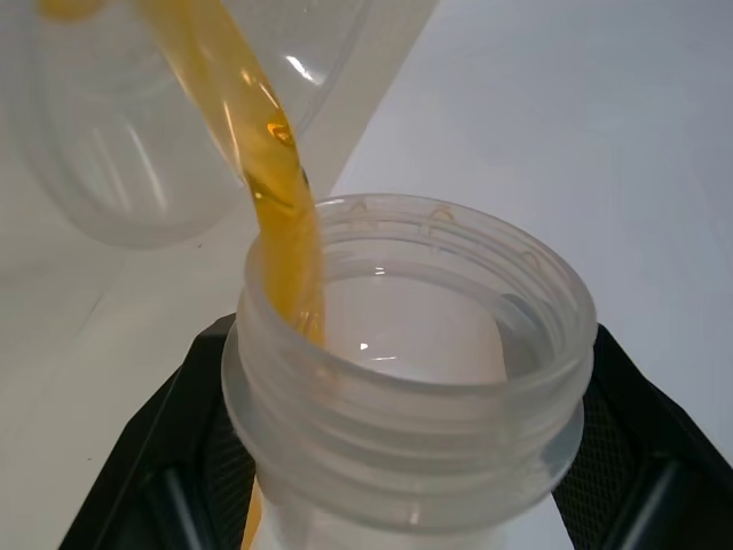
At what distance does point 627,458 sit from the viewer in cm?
6.3

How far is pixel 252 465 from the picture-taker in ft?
0.234

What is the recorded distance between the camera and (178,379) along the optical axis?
0.067m

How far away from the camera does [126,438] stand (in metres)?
0.062

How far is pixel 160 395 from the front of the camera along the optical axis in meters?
0.065

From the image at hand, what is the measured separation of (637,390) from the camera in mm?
68
